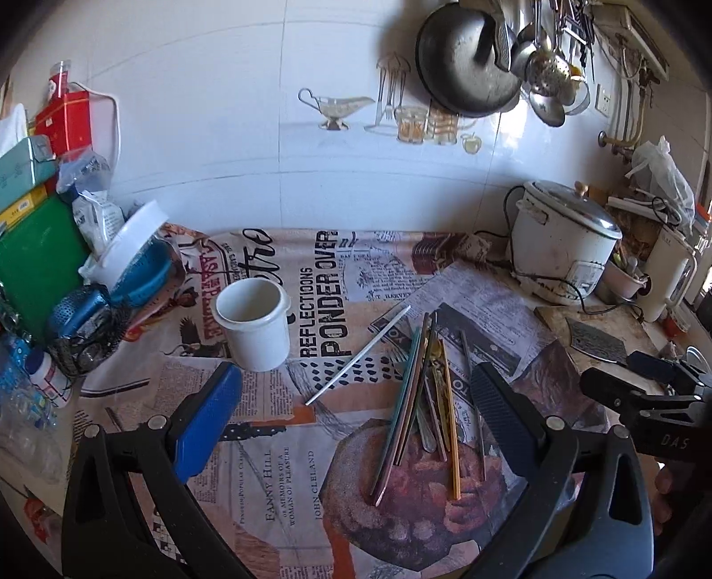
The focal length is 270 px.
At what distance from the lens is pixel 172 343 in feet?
1.11

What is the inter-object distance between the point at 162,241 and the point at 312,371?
34.9cm

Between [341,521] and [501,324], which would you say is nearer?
[341,521]

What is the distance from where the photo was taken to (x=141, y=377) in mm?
281

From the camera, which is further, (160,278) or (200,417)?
(160,278)

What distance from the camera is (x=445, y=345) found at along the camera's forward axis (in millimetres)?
384

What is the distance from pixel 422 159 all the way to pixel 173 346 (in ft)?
1.79

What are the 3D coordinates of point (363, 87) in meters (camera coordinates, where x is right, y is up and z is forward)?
(0.012, 0.344, 0.381)

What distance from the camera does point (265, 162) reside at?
0.44 meters

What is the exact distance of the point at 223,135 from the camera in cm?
38.9

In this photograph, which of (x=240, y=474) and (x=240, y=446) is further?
(x=240, y=446)

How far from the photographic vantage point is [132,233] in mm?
301

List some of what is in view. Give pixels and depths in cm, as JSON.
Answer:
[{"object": "counter", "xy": [267, 468], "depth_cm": 22.9}, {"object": "cup", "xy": [252, 328], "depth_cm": 27.0}, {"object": "rice cooker", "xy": [563, 241], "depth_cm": 39.7}]

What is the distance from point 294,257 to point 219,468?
409 millimetres

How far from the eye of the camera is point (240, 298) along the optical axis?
1.060ft

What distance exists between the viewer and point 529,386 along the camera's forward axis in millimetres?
325

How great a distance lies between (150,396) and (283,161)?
0.44 metres

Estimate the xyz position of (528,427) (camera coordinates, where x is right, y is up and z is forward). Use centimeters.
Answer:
(5.5, -4.5, 6.6)
